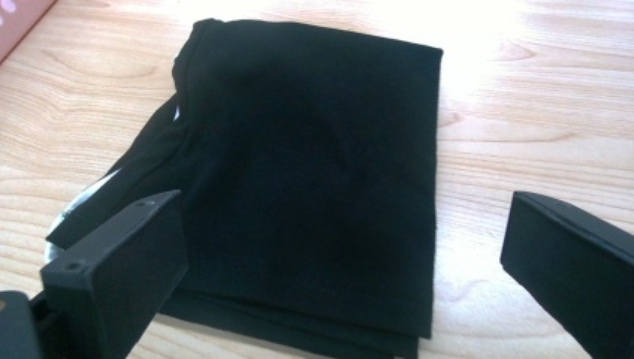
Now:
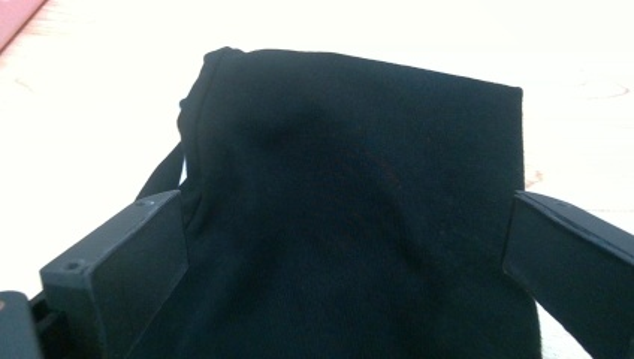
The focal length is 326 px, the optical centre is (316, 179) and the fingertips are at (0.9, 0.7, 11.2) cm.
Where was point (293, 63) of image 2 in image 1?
[262, 30]
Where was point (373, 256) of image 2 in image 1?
[316, 165]
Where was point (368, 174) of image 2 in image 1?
[315, 107]
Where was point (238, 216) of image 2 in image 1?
[216, 137]
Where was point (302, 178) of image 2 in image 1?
[266, 111]
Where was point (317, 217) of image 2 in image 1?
[276, 139]
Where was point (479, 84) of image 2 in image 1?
[408, 45]
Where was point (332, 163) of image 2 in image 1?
[288, 100]
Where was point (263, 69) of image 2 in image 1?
[238, 34]
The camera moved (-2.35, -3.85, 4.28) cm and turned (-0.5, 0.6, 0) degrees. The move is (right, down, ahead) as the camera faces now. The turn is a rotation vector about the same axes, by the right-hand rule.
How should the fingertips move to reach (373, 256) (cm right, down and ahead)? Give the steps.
In image 1: (316, 165)
Lens distortion: small
With the camera's turn undone = (316, 165) rotated by (0.5, -0.6, 0) degrees = (313, 162)
Disparity in y = 162 - 256 = -94 px
Pixels from centre = 162 - 179 = -17 px
Depth = (focal length * move down - pixels from centre * move ahead) / disparity = (326 * (-3.85) - (-17) * 4.28) / (-94) = (-1255.1 - (-72.76)) / (-94) = -1182.34 / (-94) = 12.6 cm
Right of the camera = (x - centre x) * depth / focal length = (373 - 316) * 12.6 / 326 = 2.2 cm
Down from the camera = (y - centre y) * depth / focal length = (256 - 179) * 12.6 / 326 = 3.0 cm
From the fingertips = (right, down, depth) - fingertips = (2.2, 3.0, 12.6) - (0.9, 0.7, 11.2) = (1.3, 2.3, 1.4) cm
Between the fingers? no
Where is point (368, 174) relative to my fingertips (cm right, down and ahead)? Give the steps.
In image 1: (315, 107)
Lens distortion: small
With the camera's turn undone = (315, 107) rotated by (0.5, -0.6, 0) degrees = (312, 104)
Disparity in y = 104 - 174 = -70 px
Pixels from centre = 104 - 179 = -75 px
Depth = (focal length * move down - pixels from centre * move ahead) / disparity = (326 * (-3.85) - (-75) * 4.28) / (-70) = (-1255.1 - (-321)) / (-70) = -934.1 / (-70) = 13.3 cm
Right of the camera = (x - centre x) * depth / focal length = (368 - 316) * 13.3 / 326 = 2.1 cm
Down from the camera = (y - centre y) * depth / focal length = (174 - 179) * 13.3 / 326 = -0.2 cm
From the fingertips = (right, down, depth) - fingertips = (2.1, -0.2, 13.3) - (0.9, 0.7, 11.2) = (1.2, -0.9, 2.1) cm
Between the fingers? no
